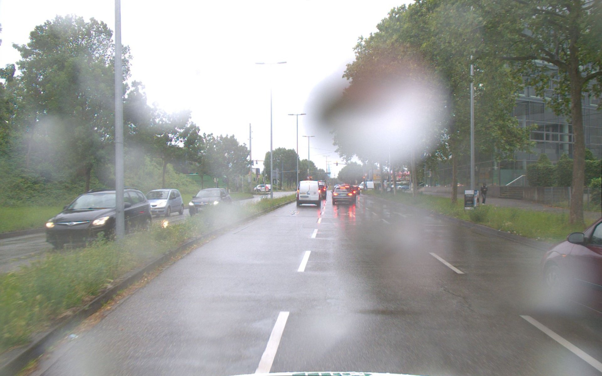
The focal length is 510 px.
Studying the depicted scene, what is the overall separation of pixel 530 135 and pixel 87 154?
25537 mm

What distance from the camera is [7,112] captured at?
21.4 meters

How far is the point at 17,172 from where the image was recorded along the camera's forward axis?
3569cm

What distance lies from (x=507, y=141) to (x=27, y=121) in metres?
33.7

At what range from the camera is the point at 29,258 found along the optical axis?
6.91 meters

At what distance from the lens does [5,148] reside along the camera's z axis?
38218 mm

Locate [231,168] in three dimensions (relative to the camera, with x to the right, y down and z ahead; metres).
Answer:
(-11.23, -2.36, 76.35)

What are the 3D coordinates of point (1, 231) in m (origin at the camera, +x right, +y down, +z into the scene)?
(-11.02, 1.60, 18.31)

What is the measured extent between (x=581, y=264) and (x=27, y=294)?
19.8 ft

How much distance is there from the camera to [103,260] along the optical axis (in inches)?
297

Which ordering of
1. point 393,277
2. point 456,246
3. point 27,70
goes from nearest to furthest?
1. point 393,277
2. point 456,246
3. point 27,70

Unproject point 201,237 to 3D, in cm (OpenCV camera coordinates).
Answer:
(-283, 135, 1378)

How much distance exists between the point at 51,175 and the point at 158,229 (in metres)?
30.8

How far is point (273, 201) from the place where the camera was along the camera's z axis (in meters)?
35.6

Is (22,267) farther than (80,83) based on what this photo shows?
No

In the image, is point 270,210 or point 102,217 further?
point 270,210

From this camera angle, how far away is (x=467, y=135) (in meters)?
28.7

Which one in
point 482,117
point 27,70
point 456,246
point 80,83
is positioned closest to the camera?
point 456,246

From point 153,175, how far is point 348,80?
93.0 feet

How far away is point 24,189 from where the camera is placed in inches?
1366

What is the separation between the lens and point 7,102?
21.4m

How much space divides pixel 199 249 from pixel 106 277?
221 inches

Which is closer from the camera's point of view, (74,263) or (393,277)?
(74,263)
